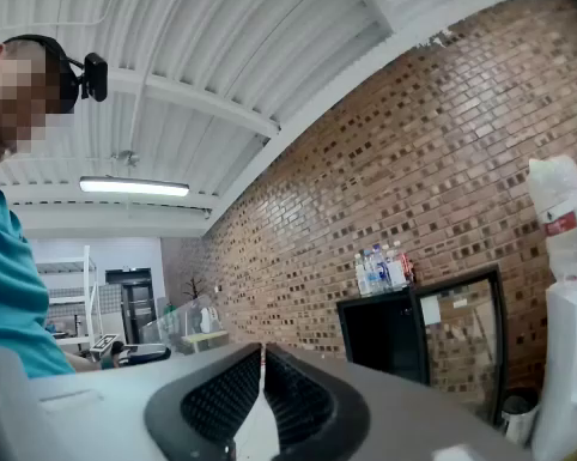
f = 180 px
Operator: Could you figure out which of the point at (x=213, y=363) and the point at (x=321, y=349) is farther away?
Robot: The point at (x=321, y=349).
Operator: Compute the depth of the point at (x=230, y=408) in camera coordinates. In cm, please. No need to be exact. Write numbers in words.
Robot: Six centimetres.
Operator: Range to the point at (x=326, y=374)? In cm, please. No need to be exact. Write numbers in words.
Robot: Six centimetres.
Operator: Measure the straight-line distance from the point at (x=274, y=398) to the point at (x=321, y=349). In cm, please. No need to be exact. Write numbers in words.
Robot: One hundred eighty-three centimetres.
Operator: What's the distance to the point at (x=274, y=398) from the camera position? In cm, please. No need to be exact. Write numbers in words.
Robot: Eight centimetres.
